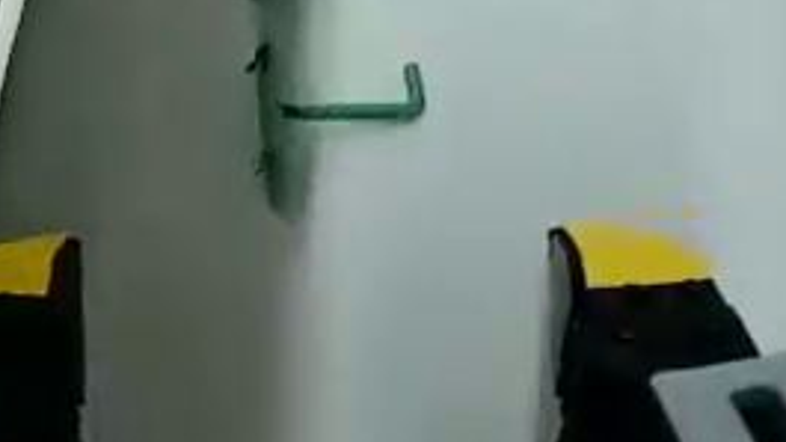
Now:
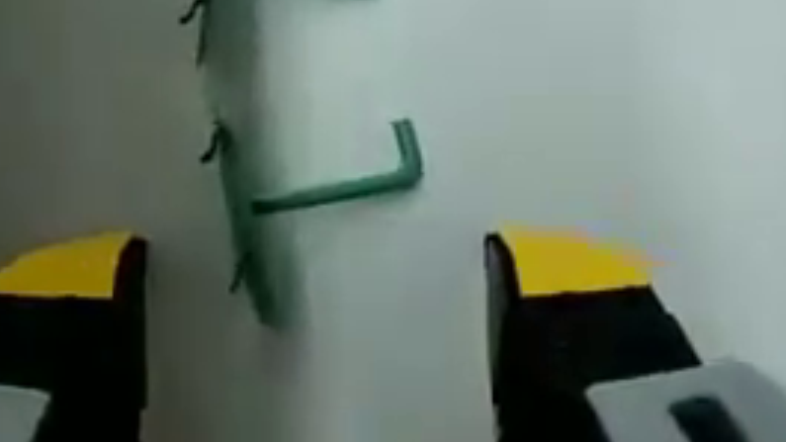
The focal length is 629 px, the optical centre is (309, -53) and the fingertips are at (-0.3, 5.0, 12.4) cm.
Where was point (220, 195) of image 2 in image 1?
[255, 100]
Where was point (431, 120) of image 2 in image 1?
[438, 69]
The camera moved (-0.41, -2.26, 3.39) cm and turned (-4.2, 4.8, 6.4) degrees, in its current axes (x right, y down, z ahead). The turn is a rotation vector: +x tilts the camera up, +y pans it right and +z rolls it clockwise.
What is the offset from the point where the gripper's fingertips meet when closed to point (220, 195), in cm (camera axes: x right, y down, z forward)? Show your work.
Match in image 1: (255, 100)
Lens distortion: too large to triangulate
Depth by eye: about 12.8 cm
Right of the camera: about -1.9 cm
Down from the camera: about 5.4 cm
From the fingertips = (right, down, depth) - fingertips = (-1.9, 5.4, 12.8) - (-0.3, 5.0, 12.4) = (-1.6, 0.4, 0.4) cm
Between the fingers? yes
